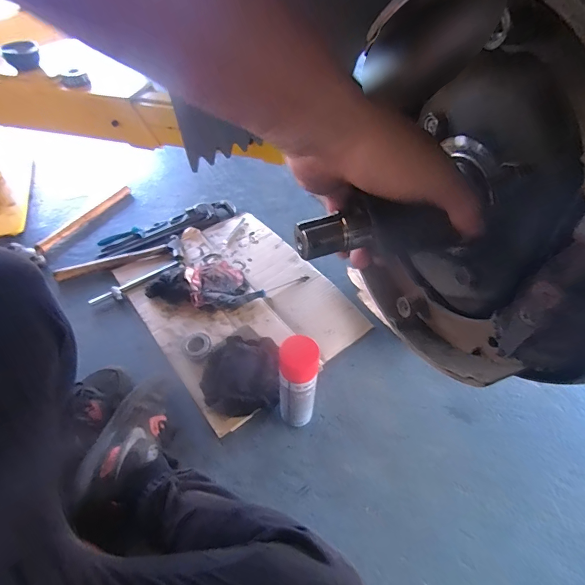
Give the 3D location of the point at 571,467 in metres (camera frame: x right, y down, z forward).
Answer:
(0.528, 0.331, 0.701)

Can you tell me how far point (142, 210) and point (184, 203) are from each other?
0.132m

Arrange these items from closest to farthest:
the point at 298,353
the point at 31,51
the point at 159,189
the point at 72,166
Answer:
the point at 298,353 → the point at 31,51 → the point at 159,189 → the point at 72,166

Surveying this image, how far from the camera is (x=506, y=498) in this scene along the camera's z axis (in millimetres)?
665

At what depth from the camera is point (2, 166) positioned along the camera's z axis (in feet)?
5.070

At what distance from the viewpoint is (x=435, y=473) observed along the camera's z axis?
0.692m

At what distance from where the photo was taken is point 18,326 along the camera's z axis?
16.11 inches

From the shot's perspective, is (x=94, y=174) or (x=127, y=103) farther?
(x=94, y=174)

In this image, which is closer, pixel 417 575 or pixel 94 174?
pixel 417 575

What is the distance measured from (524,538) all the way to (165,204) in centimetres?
122.7

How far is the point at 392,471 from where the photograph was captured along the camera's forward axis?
693 mm

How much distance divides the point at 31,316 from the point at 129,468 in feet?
1.063

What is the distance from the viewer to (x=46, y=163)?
160.2 cm

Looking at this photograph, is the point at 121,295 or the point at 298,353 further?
the point at 121,295

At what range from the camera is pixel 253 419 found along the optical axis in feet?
2.463

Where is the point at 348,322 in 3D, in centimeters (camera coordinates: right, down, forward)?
(13.5, 7.2, 89.4)

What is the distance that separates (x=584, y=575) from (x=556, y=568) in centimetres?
4.2

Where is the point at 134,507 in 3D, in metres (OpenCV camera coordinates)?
(-0.252, 0.345, 0.593)

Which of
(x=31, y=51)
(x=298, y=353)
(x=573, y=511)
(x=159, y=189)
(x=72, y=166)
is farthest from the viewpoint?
(x=72, y=166)

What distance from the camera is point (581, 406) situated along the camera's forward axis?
77.6 centimetres

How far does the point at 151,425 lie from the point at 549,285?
0.664 m

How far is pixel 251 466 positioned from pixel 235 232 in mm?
651

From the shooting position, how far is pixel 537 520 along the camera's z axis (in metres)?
0.642
